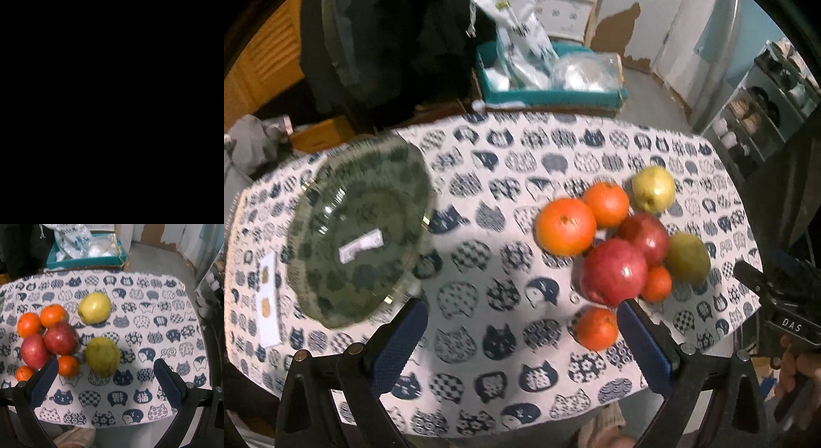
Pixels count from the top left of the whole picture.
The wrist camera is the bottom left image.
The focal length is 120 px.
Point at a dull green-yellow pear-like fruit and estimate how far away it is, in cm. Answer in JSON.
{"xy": [103, 356], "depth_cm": 19.4}
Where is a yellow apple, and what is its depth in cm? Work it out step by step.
Pixel: (94, 308)
Opposite edges: (78, 314), (111, 301)
Size in pixels = √((111 − 78)² + (314 − 301)²) = 35 px
True size ≈ 7.8 cm
Depth = focal length × true size / size in pixels = 120 × 7.8 / 35 = 26.7 cm
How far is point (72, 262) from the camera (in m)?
0.44
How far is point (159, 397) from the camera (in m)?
0.20
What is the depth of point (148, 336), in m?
0.28
